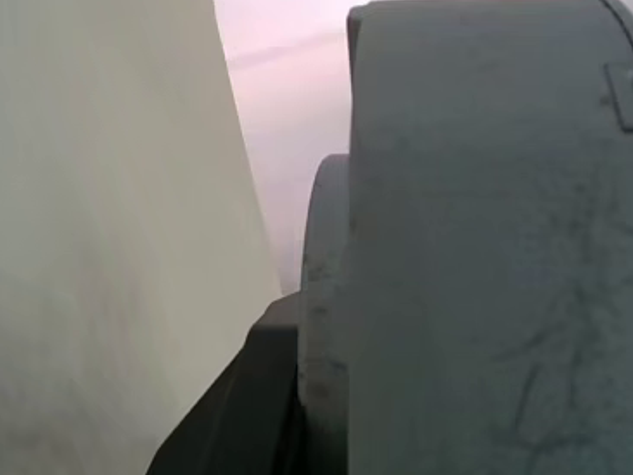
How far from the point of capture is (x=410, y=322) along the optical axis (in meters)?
0.059

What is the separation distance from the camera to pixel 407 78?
7.2 centimetres

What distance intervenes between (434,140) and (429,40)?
0.61 inches

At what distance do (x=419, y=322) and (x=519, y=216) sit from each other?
0.014 metres

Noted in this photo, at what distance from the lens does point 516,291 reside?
5.9 cm

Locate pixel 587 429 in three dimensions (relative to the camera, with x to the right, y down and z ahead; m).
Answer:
(0.023, 0.016, 0.055)

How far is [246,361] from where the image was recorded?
77 millimetres

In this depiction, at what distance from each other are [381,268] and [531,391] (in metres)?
0.017

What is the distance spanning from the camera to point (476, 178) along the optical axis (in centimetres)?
6.4

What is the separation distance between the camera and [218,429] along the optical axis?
67 mm

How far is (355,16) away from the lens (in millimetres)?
84

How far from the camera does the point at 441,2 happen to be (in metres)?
0.084

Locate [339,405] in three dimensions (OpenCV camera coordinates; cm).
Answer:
(0.2, 1.6, 6.6)

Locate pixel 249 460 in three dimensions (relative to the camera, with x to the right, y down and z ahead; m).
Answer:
(-0.006, 0.021, 0.064)

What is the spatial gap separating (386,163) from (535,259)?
1.7 centimetres

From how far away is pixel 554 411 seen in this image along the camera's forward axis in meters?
0.055
